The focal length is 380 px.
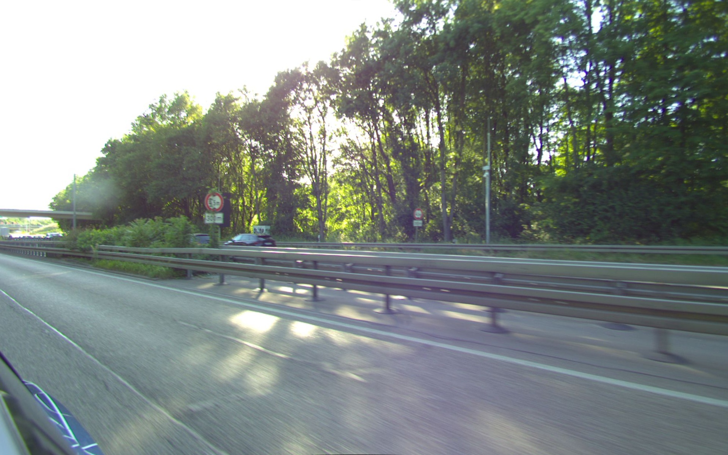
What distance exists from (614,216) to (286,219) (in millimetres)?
27378

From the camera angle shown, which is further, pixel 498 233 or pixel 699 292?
pixel 498 233

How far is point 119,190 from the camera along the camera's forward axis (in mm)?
49423

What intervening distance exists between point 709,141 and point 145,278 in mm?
23306

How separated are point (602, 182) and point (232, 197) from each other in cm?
3744

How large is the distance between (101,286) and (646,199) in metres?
23.1

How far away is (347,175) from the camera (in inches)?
1514

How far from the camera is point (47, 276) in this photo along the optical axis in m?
14.7

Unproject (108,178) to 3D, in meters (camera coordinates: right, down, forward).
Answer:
(-34.89, -6.41, 52.75)

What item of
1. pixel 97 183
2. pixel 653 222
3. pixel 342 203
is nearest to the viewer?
pixel 653 222

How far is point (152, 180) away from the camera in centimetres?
4909

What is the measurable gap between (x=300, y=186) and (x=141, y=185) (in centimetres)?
2509

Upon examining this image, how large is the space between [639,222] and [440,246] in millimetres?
12178

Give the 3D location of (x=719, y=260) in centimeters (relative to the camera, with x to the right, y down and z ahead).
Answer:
(1374, 126, 1439)

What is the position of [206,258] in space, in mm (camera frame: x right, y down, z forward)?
(-5381, 1120, 13395)

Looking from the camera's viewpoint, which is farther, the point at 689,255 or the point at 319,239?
the point at 319,239

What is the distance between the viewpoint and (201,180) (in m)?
42.4

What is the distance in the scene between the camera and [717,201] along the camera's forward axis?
1691cm

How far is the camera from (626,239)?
63.6 ft

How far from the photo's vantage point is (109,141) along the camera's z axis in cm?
6282

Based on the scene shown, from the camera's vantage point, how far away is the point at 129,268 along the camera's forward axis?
14.2 metres

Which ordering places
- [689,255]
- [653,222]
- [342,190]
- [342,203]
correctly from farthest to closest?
[342,203] → [342,190] → [653,222] → [689,255]

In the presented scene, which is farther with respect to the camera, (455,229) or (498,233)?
(455,229)
